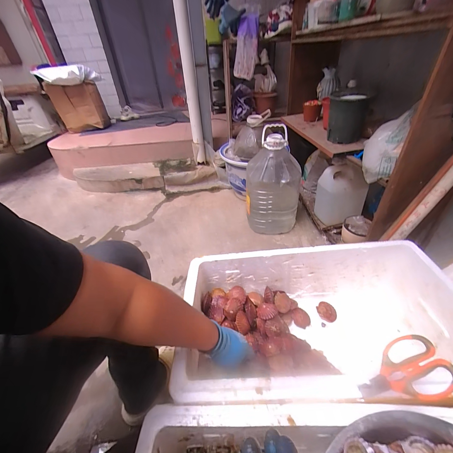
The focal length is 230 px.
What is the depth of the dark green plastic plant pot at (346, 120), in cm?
88.7
